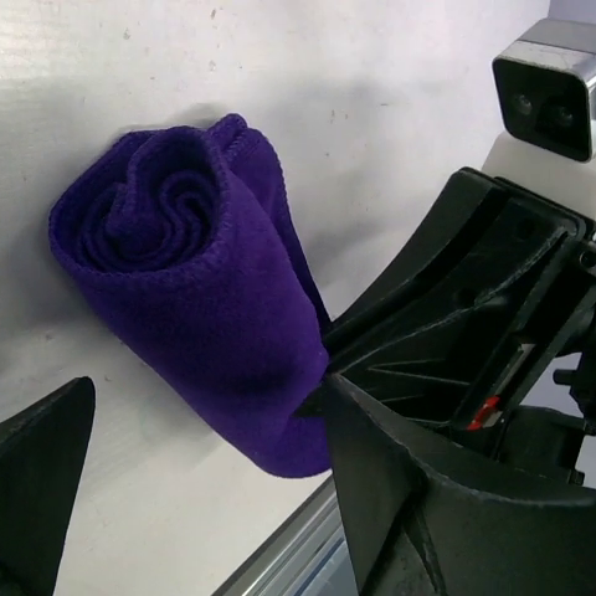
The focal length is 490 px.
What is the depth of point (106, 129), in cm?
16.6
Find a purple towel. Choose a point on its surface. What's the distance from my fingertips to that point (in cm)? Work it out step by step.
Where the fingertips would meet: pixel (208, 382), depth ≈ 14.8 cm
Purple towel: pixel (173, 235), depth ≈ 15.2 cm
Forward = object depth - fingertip depth = 15.2 - 14.8 = 0.4 cm
Right of the fingertips ≈ -1.1 cm
Down from the fingertips ≈ -4.5 cm
Distance = sqrt(forward^2 + right^2 + down^2) = sqrt(0.4^2 + (-1.1)^2 + (-4.5)^2) = 4.6 cm
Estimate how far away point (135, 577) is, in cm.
23.4
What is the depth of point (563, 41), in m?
0.17
